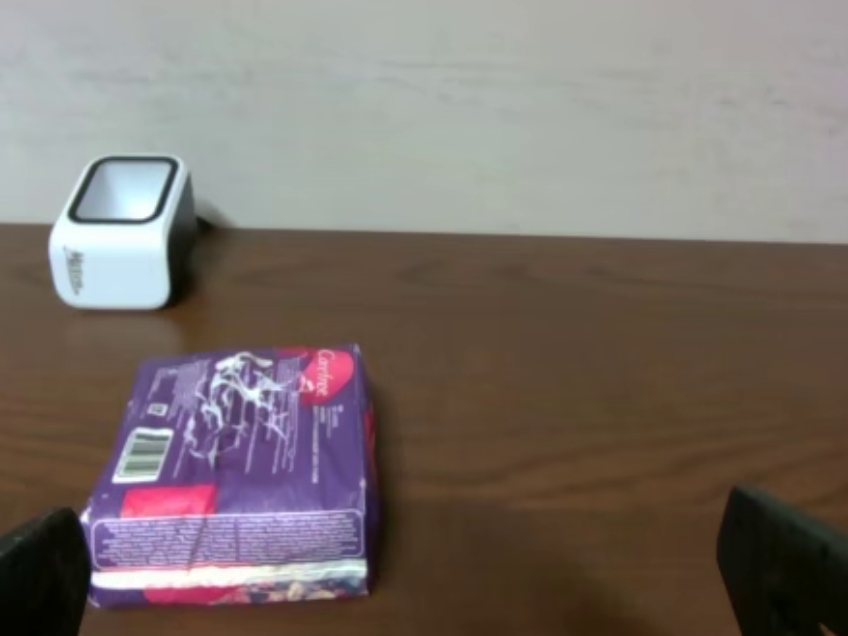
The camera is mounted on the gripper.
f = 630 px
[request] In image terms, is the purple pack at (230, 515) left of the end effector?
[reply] yes
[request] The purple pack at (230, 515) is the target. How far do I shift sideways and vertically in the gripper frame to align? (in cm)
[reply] Go 6.3 centimeters left and 9.6 centimeters down.
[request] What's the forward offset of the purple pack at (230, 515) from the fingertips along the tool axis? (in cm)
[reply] 11.8 centimeters ahead.
